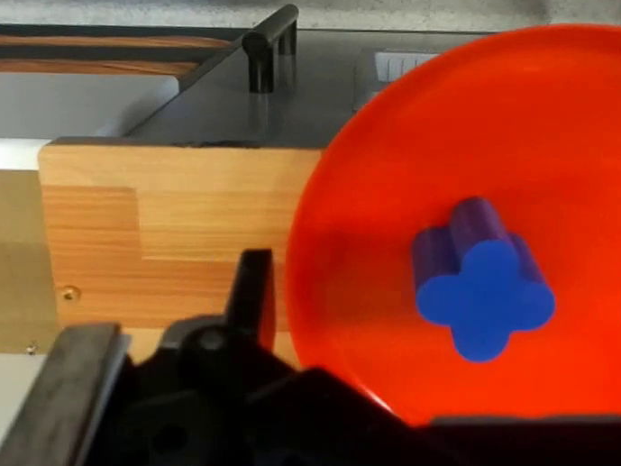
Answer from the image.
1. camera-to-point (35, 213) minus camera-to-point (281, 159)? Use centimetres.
12.0 cm.
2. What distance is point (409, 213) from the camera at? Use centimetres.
23.7 cm.
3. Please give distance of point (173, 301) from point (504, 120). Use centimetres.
14.2 cm.
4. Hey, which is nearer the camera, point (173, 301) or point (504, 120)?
Point (504, 120).
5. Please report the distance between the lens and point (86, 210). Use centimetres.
25.3 cm.
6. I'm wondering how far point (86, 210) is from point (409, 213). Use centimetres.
12.1 cm.
